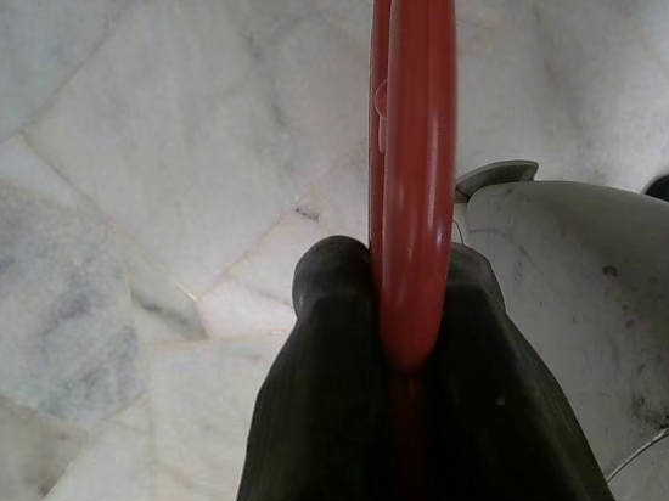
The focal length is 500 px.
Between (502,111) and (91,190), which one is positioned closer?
(502,111)

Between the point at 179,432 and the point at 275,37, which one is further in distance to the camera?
the point at 179,432

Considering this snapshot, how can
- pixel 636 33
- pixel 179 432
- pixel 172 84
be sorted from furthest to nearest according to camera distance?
pixel 179 432 → pixel 172 84 → pixel 636 33

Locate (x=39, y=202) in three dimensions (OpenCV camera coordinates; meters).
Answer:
(-0.411, -0.067, 0.704)

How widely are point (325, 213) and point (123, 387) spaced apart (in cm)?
40.9

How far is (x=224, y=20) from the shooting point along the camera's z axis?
0.616m

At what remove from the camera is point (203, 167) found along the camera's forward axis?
0.659 metres

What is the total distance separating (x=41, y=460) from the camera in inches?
32.02

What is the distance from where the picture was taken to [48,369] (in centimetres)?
76.6

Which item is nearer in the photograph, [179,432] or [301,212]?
[301,212]

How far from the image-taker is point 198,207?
2.207ft

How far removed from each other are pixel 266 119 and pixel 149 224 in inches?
8.65

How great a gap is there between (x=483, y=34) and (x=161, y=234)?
48.7 cm

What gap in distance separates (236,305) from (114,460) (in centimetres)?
33.9

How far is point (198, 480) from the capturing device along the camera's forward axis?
0.784 m

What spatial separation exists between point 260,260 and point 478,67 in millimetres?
370

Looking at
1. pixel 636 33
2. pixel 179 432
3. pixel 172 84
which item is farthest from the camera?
pixel 179 432

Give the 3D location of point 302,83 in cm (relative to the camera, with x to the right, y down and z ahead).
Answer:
(-4.0, -21.0, 62.0)

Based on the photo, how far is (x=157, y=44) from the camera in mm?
633

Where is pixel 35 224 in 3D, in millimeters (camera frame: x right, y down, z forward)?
(-420, -37, 712)

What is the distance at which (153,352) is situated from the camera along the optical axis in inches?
28.92

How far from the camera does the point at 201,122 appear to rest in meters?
0.646

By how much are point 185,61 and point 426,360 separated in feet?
2.149
